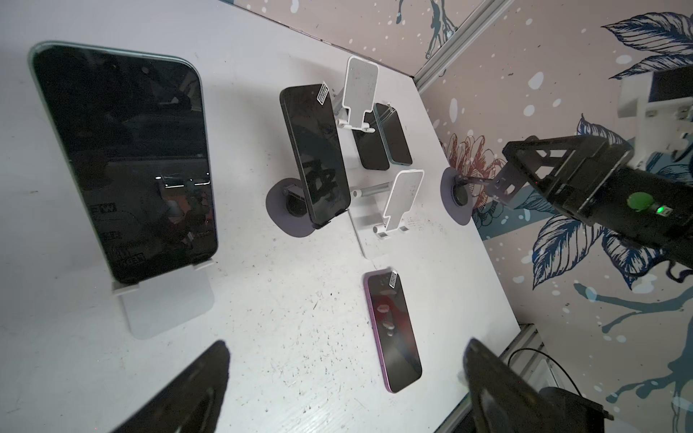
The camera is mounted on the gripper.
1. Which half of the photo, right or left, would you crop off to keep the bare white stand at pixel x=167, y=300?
right
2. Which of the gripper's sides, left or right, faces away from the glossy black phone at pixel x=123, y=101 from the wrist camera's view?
right
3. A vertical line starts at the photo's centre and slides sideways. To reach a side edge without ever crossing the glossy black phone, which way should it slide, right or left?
right
